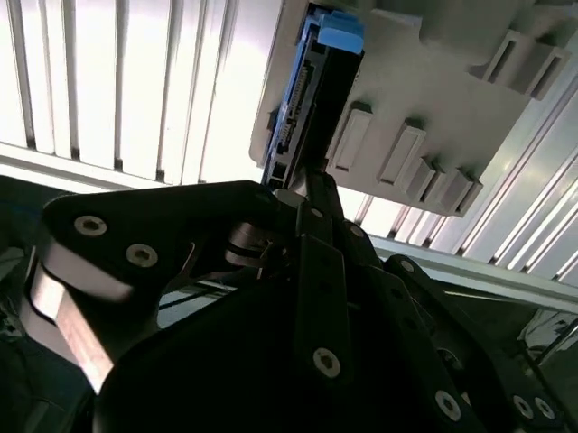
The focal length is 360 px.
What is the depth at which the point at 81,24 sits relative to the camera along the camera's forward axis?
0.274 metres

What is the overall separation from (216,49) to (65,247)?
0.253 meters

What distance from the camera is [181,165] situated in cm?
33.6

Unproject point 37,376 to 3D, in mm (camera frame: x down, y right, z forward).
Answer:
(891, -1377, 1941)

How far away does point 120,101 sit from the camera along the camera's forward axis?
1.002 ft

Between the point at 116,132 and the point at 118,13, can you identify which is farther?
the point at 116,132

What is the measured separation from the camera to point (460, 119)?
296 mm

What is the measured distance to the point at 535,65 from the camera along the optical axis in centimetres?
25.8

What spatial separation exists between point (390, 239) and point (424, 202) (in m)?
0.072

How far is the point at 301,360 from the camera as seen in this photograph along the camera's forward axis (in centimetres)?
6.3

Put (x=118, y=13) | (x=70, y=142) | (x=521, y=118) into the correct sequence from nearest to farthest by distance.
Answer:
(x=118, y=13), (x=521, y=118), (x=70, y=142)

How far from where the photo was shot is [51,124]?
32.0 centimetres

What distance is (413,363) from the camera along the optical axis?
0.238 feet

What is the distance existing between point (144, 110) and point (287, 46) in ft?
0.444

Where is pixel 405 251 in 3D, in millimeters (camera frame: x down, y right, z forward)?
(39, 126, 381)

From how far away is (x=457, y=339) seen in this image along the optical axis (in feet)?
0.334

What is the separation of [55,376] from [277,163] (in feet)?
7.734

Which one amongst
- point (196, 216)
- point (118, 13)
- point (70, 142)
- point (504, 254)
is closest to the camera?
point (196, 216)

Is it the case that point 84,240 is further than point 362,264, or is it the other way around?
point 362,264

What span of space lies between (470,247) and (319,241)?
12.84 inches

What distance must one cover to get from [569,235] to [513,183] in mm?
95

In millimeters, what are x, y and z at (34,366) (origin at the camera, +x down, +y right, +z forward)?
(817, -1359, 1896)

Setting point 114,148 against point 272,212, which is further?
point 114,148
